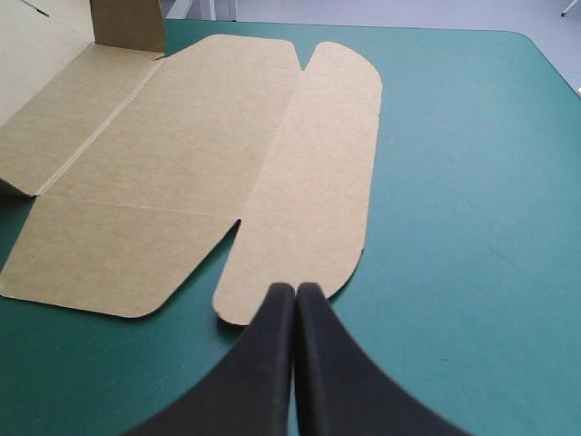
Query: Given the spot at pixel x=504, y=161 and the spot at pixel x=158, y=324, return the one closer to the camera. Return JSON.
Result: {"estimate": "spot at pixel x=158, y=324"}
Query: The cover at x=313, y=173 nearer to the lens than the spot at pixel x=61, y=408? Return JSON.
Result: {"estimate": false}
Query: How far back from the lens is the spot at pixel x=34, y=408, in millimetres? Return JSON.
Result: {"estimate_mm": 255}
